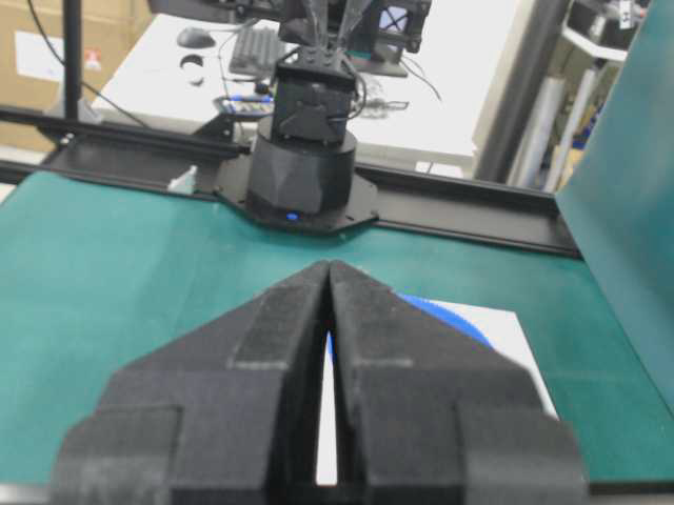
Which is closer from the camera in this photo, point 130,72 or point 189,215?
point 189,215

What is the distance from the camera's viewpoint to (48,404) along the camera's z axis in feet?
1.435

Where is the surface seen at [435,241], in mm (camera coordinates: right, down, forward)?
(111, -23, 738)

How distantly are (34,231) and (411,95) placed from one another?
0.753 m

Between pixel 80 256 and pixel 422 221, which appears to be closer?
pixel 80 256

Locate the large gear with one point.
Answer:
[453,321]

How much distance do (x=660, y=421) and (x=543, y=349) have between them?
10.6cm

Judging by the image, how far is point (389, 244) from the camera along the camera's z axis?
73.0 centimetres

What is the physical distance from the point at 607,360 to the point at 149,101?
0.652m

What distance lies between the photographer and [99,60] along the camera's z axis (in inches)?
62.78

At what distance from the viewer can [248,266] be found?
1.945ft

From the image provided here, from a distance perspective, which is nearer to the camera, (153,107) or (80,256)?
(80,256)

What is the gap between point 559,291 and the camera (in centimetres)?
67.0

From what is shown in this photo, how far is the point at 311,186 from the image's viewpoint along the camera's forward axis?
66.1 centimetres

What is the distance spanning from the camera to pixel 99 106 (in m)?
0.886

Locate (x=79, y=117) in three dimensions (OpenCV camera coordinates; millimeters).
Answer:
(-293, -168, 793)

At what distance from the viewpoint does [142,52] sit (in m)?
1.097

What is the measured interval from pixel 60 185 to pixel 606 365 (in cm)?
55.3
